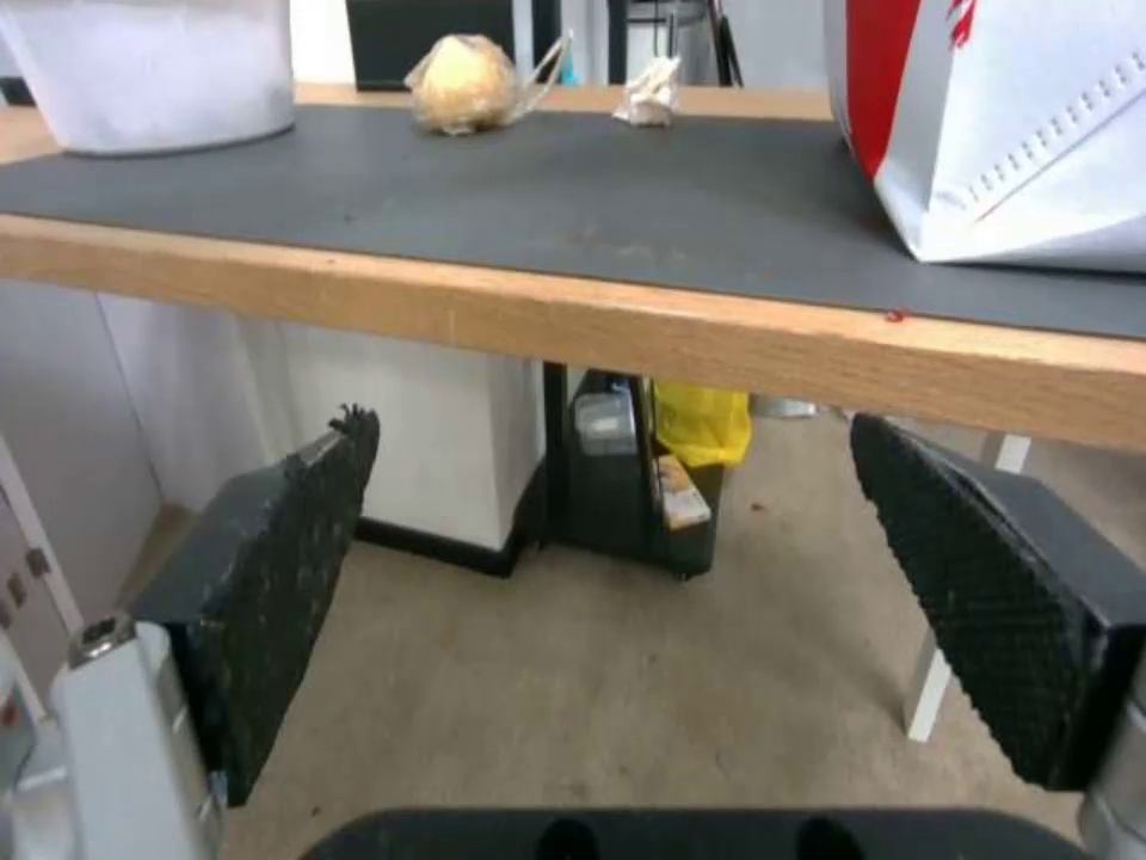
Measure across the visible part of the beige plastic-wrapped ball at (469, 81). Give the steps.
True size ≈ 9.7 cm
Edge pixels: (411, 96), (515, 70)
Size in pixels = √((515 − 411)² + (96 − 70)²) = 107 px
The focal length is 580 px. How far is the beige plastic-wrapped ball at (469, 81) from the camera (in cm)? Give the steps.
Distance = focal length × true size / size in pixels = 580 × 9.7 / 107 = 52.6 cm
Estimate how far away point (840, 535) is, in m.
1.341
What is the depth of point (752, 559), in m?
1.276
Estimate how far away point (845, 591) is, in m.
1.206
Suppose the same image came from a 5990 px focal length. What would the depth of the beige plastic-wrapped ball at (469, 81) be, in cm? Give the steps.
Distance = focal length × true size / size in pixels = 5990 × 9.7 / 107 = 543.0 cm
